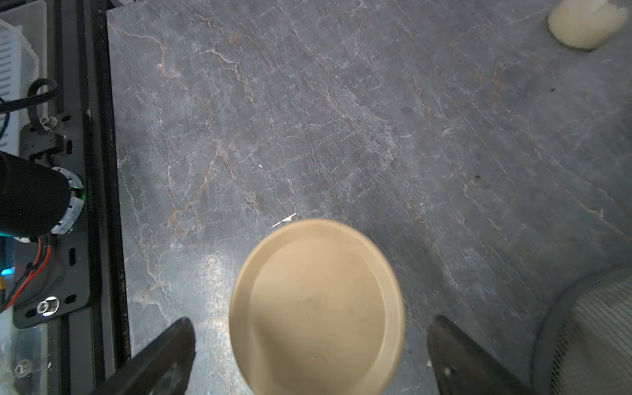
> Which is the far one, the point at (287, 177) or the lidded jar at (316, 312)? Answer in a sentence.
Out of the point at (287, 177) and the lidded jar at (316, 312), the one further from the camera is the point at (287, 177).
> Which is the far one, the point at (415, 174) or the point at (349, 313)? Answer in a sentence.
Out of the point at (415, 174) and the point at (349, 313), the one further from the camera is the point at (415, 174).
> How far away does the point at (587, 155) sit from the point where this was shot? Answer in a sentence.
Relative to the camera, the point at (587, 155) sits at a depth of 24.0 centimeters.
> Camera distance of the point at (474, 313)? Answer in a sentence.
Along the camera's viewing axis, the point at (474, 313) is 21.1 centimeters out.
